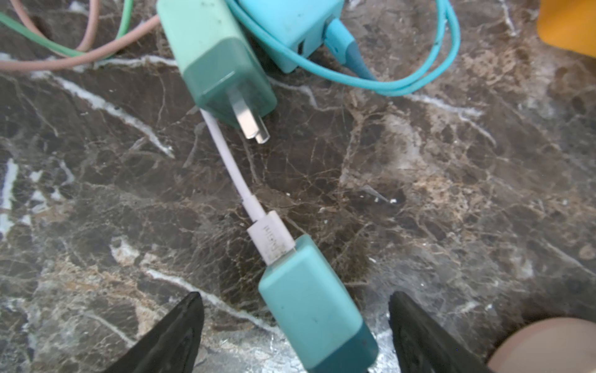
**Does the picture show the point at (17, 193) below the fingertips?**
no

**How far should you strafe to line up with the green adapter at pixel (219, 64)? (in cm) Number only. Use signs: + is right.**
-2.7

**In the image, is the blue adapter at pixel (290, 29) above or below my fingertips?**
above

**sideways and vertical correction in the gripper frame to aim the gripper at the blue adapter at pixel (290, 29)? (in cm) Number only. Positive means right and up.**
(-0.1, 10.5)

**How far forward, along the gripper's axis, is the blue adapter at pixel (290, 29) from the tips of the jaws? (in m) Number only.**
0.054

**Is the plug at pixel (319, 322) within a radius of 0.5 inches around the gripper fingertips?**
no

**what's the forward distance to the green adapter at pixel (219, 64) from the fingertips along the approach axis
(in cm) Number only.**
2.6

